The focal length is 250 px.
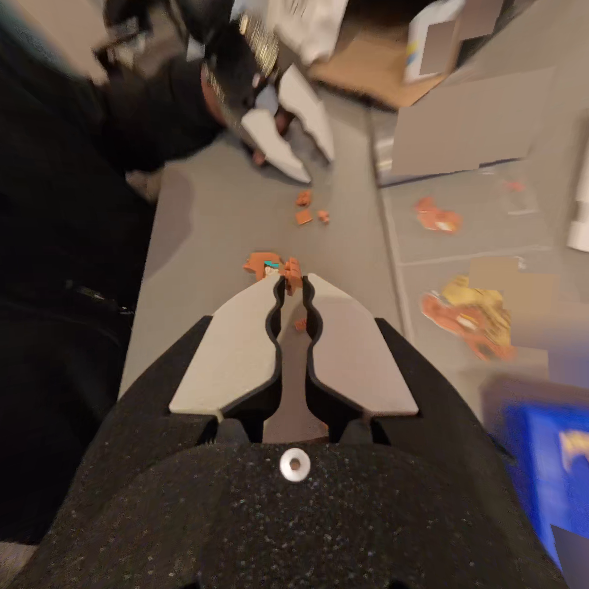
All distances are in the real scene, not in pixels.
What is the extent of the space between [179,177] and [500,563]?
440 millimetres

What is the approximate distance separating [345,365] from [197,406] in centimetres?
4.3

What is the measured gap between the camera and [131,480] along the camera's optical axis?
0.164ft

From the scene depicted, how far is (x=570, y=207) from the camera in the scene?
0.210 m

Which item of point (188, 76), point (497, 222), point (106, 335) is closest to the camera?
point (497, 222)

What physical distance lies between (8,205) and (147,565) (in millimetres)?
296

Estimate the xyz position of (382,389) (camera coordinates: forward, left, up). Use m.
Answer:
(0.069, -0.025, -0.027)

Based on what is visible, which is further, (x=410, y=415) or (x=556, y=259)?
(x=556, y=259)

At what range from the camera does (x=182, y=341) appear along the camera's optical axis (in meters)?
0.083

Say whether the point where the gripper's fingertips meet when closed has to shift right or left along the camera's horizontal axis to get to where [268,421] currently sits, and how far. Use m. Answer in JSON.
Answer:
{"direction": "left", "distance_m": 0.023}

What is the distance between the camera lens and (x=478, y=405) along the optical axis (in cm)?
18.4

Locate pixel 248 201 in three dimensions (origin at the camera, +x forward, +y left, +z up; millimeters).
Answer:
(312, 58, 118)

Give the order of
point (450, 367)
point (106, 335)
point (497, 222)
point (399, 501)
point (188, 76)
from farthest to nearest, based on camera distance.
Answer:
1. point (188, 76)
2. point (106, 335)
3. point (497, 222)
4. point (450, 367)
5. point (399, 501)

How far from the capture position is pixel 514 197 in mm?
223

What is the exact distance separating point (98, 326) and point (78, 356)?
0.107 feet

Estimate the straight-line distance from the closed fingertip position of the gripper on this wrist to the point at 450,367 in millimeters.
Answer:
149

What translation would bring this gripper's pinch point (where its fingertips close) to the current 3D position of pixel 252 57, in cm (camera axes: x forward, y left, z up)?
(9.0, 3.9, 21.5)

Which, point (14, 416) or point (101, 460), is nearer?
point (101, 460)

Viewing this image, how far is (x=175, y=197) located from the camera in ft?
1.153

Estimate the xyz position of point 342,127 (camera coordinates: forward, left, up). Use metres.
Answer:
(0.311, -0.061, 0.210)

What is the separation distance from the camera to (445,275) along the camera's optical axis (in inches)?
8.57

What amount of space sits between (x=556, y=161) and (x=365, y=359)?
298 millimetres

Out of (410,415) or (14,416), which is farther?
(14,416)

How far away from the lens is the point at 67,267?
24.1cm

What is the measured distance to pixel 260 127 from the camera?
25.7 cm

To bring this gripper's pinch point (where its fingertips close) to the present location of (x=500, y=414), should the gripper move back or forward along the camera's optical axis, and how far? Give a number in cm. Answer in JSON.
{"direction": "forward", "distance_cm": 3.5}

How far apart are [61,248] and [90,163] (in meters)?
0.117
